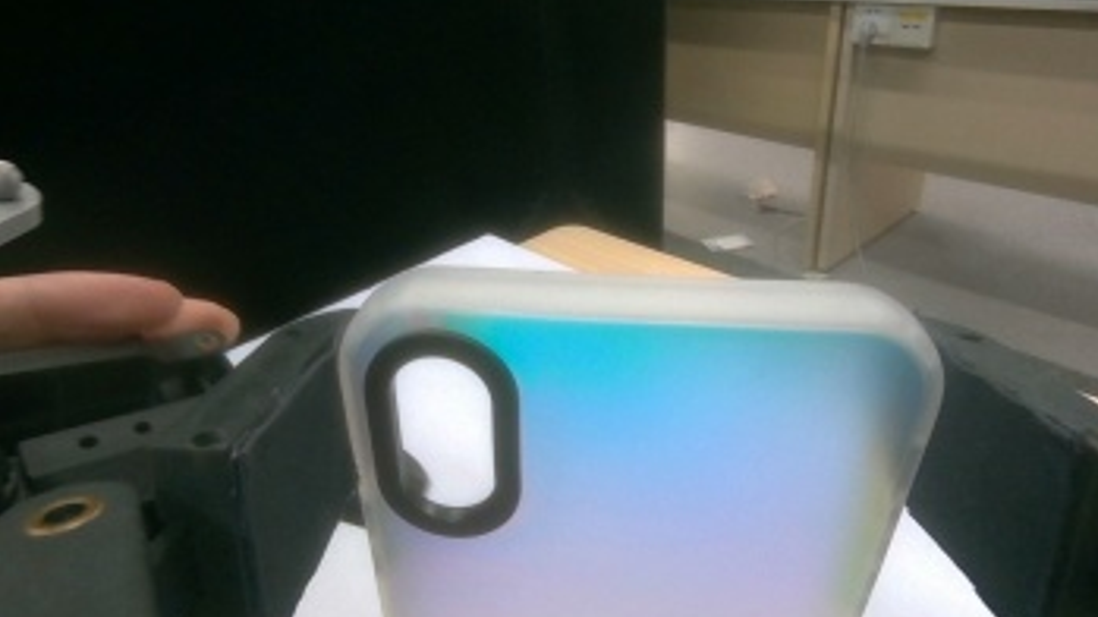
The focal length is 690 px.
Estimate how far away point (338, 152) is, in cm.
120.2
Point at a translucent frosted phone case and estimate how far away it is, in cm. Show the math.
Position in the image: (709, 417)
Endpoints: (360, 472), (913, 472)
Span in the image = 913 - 360 = 553 px
Physical span: about 6.7 cm
Distance from the camera = focal length * physical span / span in the image = 690 * 6.7 / 553 = 8.4 cm
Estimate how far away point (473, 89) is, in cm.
143.7
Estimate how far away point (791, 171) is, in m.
2.49
